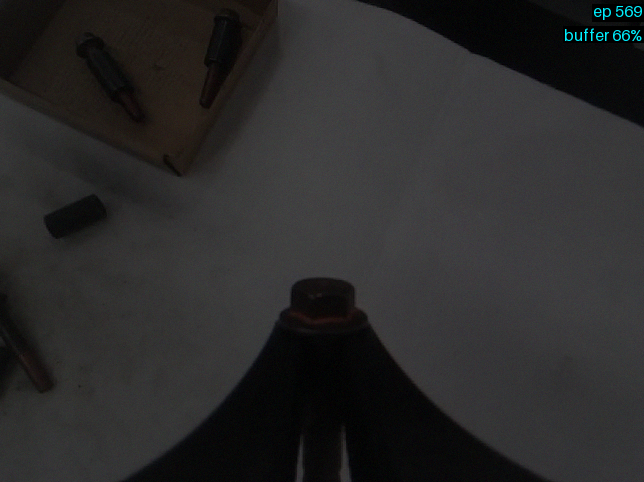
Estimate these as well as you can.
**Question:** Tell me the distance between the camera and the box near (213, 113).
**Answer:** 0.343 m

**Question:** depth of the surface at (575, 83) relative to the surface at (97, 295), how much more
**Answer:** 0.052 m

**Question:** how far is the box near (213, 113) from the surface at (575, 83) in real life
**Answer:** 0.273 m

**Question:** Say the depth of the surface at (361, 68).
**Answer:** 0.373 m

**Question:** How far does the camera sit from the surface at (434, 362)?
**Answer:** 0.327 m

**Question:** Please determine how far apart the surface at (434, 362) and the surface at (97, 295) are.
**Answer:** 0.227 m

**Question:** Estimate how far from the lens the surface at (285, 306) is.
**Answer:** 0.331 m

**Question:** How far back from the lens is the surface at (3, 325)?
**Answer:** 0.311 m

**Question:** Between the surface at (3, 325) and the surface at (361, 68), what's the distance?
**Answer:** 0.299 m

